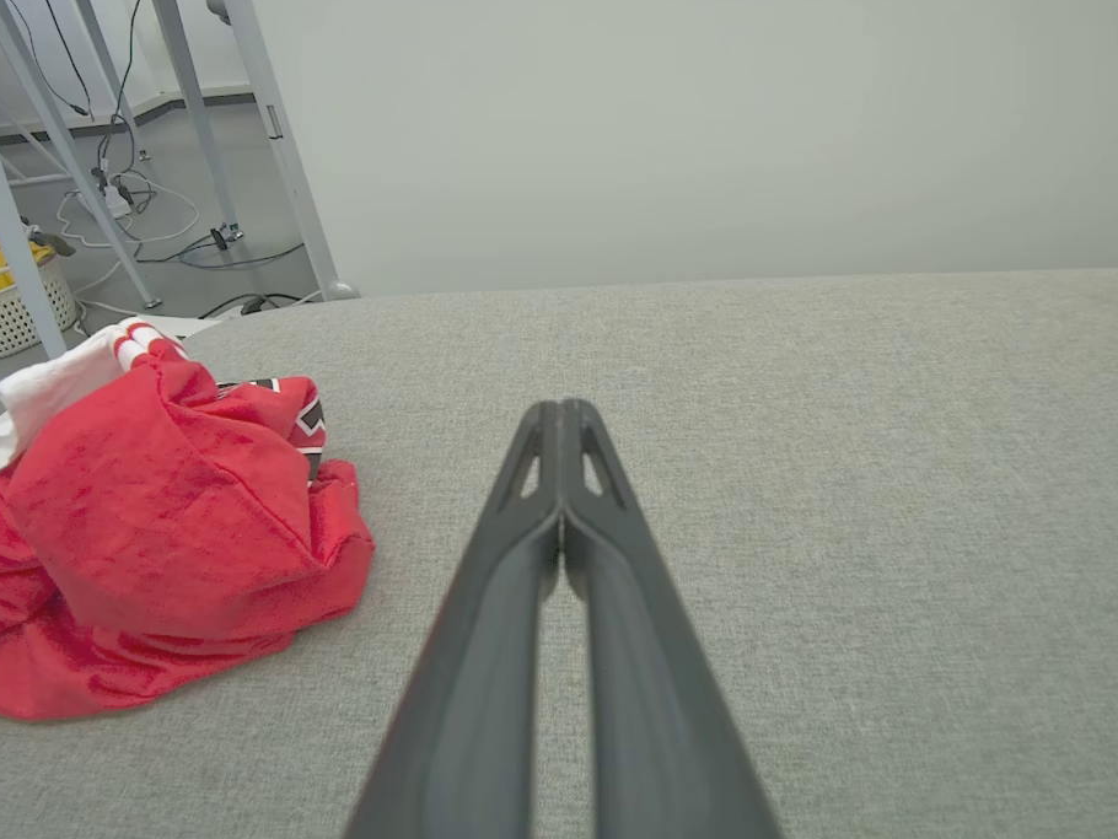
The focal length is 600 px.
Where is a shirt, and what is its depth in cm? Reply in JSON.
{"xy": [121, 536], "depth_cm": 18.6}
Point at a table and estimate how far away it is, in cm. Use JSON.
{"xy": [858, 509], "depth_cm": 26.2}
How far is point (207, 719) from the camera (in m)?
0.220
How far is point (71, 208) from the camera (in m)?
1.822
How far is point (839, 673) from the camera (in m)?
0.210
